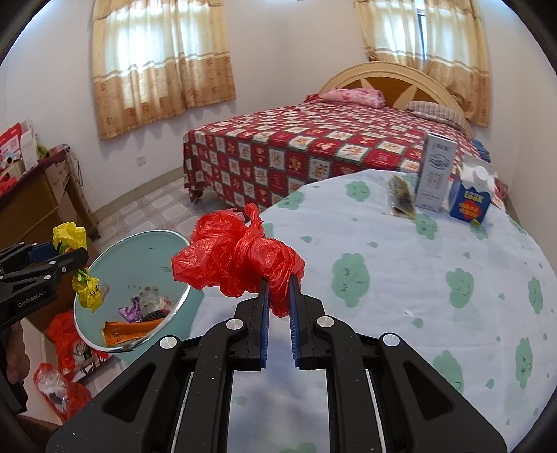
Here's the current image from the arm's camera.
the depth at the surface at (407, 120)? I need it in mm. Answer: 1188
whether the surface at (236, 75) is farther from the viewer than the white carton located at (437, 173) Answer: Yes.
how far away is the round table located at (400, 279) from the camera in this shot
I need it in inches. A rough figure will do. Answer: 8
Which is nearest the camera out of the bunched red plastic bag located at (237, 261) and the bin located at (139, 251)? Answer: bunched red plastic bag
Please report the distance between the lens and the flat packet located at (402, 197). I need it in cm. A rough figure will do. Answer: 31
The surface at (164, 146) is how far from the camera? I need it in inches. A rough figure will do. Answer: 74
